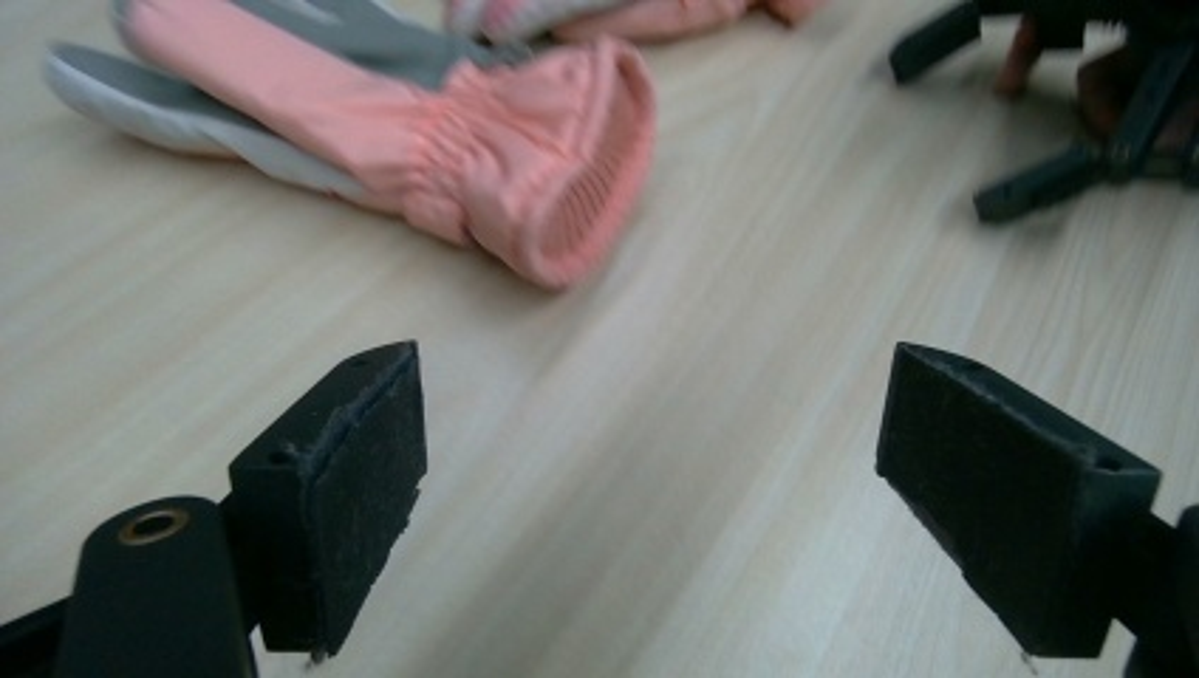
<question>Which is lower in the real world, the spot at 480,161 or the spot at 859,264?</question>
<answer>The spot at 859,264</answer>
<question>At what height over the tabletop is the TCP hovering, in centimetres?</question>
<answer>Approx. 8.5 cm</answer>
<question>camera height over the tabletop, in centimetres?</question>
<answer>Approx. 18.5 cm</answer>
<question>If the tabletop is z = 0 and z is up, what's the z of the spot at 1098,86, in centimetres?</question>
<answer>Approx. 2.2 cm</answer>
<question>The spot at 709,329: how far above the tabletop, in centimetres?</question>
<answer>Approx. 0.0 cm</answer>
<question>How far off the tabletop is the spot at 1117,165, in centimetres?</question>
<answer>Approx. 4.0 cm</answer>
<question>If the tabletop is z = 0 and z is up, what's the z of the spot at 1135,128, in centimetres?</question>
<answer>Approx. 4.7 cm</answer>
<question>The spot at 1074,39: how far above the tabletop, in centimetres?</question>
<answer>Approx. 3.9 cm</answer>
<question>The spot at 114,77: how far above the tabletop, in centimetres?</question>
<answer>Approx. 2.8 cm</answer>
